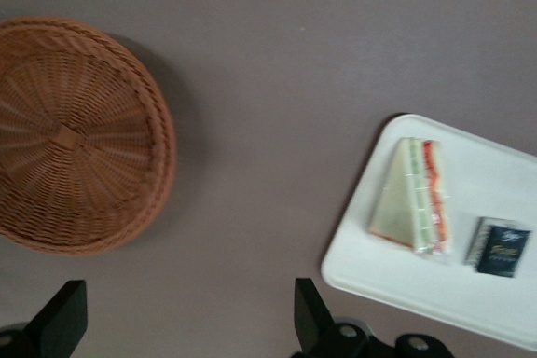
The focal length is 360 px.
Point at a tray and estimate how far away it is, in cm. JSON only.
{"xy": [489, 282], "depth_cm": 51.2}
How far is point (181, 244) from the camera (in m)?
0.51
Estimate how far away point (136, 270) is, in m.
0.53
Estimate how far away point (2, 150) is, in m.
0.47
